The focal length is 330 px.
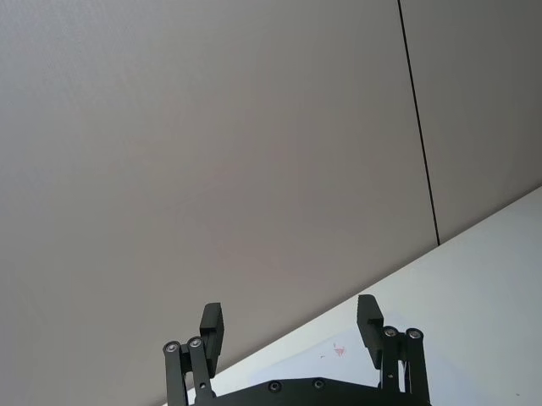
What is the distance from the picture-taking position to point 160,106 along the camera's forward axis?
36.0cm

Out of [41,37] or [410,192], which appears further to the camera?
[410,192]

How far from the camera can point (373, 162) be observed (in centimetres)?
50.0

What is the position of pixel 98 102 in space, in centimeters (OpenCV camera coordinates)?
(-17.4, -10.3, 33.5)

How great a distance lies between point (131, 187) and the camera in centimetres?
36.4

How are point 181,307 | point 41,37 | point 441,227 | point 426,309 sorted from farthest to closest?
1. point 441,227
2. point 181,307
3. point 426,309
4. point 41,37

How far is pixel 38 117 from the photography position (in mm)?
316

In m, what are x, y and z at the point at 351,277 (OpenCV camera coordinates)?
(0.127, 0.115, 0.523)

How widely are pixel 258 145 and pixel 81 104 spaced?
196 millimetres

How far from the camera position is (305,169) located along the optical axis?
0.45 metres

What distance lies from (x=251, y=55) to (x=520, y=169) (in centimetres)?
60.0

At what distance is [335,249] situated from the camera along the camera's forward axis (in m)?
0.50

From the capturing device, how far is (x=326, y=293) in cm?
50.8

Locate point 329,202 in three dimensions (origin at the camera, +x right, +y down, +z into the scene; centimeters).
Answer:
(8.6, -0.3, 48.0)

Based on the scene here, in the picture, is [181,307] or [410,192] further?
[410,192]

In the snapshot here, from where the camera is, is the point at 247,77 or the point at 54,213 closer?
the point at 54,213

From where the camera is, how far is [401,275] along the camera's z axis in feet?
1.45

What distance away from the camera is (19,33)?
299mm

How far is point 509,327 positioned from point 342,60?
14.50 inches

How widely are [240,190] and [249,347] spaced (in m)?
0.22

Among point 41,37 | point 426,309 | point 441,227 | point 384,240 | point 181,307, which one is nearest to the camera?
point 41,37

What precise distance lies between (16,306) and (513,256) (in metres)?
0.58

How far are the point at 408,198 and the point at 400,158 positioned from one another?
70mm
